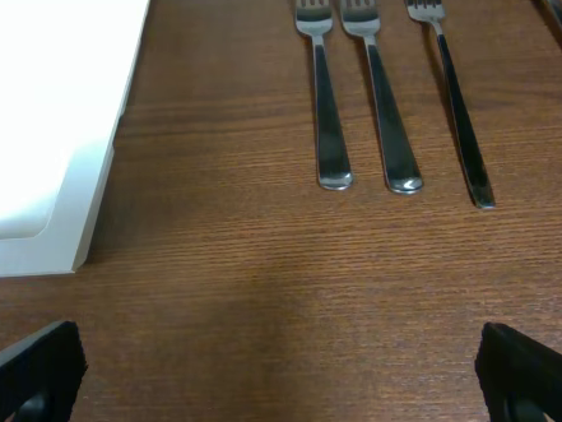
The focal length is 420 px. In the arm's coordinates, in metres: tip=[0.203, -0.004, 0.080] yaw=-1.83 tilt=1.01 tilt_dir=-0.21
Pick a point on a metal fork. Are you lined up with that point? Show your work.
Metal fork: at (314, 15)
Where the gripper would land, going straight down: (293, 394)
Gap right in the image ≈ 0.020 m
Gap up in the image ≈ 0.245 m
Image right, in the arm's axes = (cos(yaw), sin(yaw)) = (cos(-1.83), sin(-1.83)) = (-0.256, -0.967)
Image up, in the arm's axes = (-sin(yaw), cos(yaw)) = (0.967, -0.256)
Move = gap right × image right + gap up × image up = 0.020 × (-0.256, -0.967) + 0.245 × (0.967, -0.256) = (0.232, -0.082) m
Goal = tip + move = (0.203, -0.004) + (0.232, -0.082) = (0.435, -0.086) m
Distance to move = √(0.232² + (-0.082)²) = 0.246 m
Lined up (within 0.02 m)? 0.246 ≥ 0.02, so no
